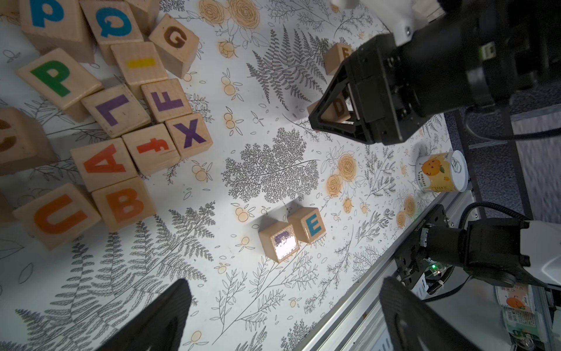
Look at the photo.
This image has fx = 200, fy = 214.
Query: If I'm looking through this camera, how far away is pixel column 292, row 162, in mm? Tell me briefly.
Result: It's roughly 259 millimeters from the lens.
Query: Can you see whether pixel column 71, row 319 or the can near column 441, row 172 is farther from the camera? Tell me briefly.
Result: I think the can near column 441, row 172.
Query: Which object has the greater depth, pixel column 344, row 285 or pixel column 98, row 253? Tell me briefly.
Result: Pixel column 344, row 285 is further.
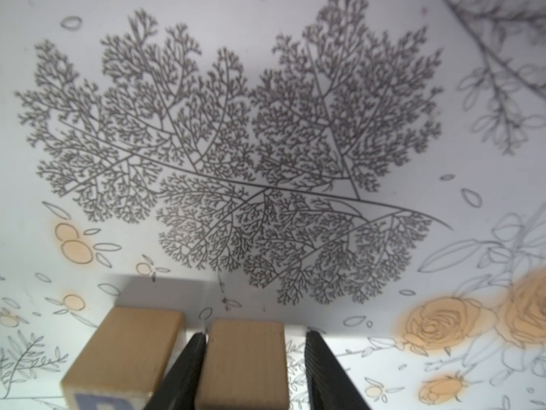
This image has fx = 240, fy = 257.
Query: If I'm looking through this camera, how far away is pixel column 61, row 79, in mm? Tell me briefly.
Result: It's roughly 63 millimeters from the lens.
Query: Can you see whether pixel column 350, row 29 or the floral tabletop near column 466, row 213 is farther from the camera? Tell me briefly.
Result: I think the floral tabletop near column 466, row 213.
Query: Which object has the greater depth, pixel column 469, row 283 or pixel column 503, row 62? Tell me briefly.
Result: Pixel column 469, row 283 is further.
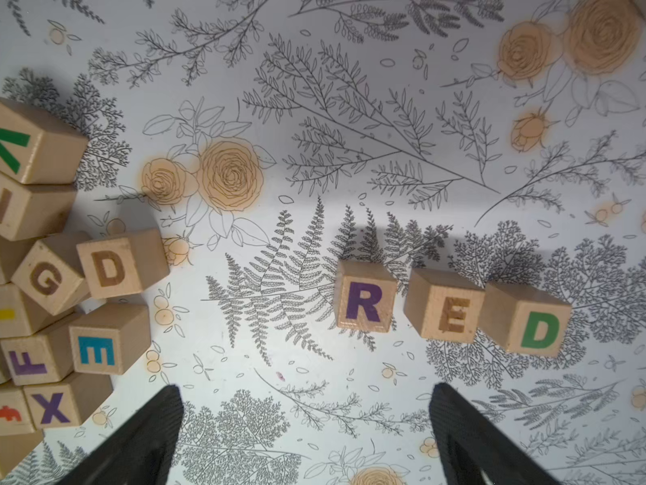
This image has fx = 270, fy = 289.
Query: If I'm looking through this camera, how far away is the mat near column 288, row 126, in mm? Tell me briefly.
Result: It's roughly 155 millimeters from the lens.
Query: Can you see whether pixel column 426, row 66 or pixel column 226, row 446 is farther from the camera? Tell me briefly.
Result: I think pixel column 226, row 446.
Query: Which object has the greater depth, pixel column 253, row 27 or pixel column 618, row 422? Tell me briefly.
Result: Pixel column 618, row 422 is further.
